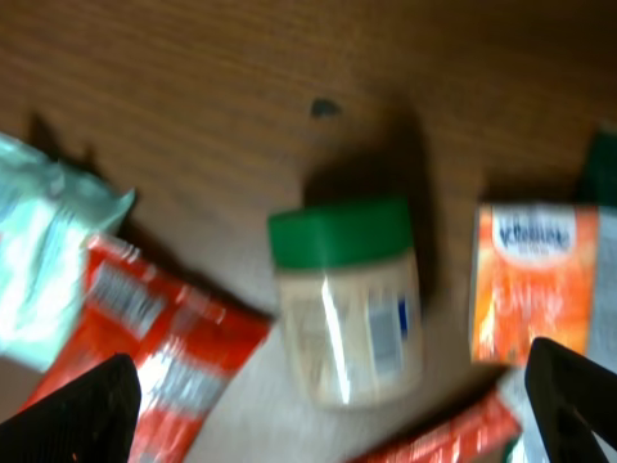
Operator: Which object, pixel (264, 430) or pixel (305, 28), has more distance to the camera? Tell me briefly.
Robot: Probably pixel (264, 430).
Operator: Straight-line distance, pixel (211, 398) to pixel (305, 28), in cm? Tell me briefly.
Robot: About 20.6 cm, straight-line.
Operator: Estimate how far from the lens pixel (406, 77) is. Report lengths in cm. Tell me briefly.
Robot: 21.1 cm from the camera.
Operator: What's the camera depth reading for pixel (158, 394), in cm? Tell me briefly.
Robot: Close to 22.6 cm.
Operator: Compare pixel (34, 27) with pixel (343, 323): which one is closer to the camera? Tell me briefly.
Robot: Pixel (343, 323) is nearer.
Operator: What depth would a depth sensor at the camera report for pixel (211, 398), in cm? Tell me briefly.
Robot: Pixel (211, 398) sits about 23.4 cm away.
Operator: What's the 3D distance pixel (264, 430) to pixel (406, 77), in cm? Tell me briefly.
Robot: Looks like 22.0 cm.
